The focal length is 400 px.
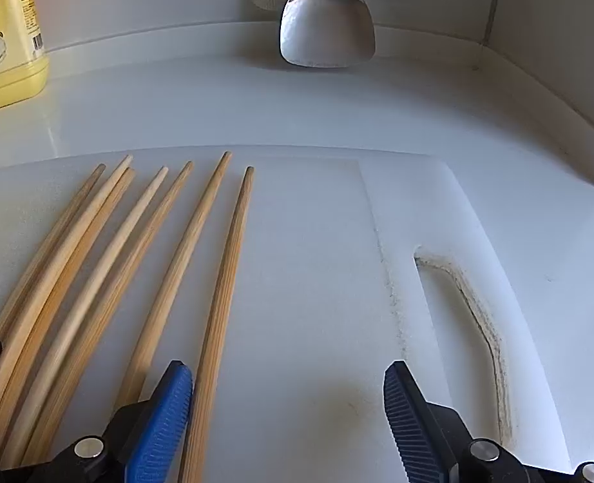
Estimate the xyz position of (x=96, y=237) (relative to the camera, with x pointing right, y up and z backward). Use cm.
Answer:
(-9.4, 0.3, -17.0)

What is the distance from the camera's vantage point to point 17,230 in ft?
0.583

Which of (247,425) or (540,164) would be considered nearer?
(247,425)

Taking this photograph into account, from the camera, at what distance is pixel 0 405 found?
102 mm

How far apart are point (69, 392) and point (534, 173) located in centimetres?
32.1

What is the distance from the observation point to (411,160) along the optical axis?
0.773 ft

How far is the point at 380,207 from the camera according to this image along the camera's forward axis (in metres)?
0.198

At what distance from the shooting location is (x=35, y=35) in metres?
0.332

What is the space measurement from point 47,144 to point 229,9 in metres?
0.264

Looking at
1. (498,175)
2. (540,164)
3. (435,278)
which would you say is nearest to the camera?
(435,278)

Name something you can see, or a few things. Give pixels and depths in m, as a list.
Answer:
- steel spatula [327,28]: 0.350 m
- white cutting board [319,260]: 0.168 m

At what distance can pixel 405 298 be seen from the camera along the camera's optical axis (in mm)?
155

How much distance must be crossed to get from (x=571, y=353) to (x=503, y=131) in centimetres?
23.2

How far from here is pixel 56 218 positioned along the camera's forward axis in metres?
0.185

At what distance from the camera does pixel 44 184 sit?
0.687ft

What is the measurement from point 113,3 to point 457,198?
436mm

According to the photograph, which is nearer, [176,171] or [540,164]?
[176,171]

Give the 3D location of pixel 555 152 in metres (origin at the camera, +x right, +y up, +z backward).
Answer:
(0.235, 0.087, -0.301)
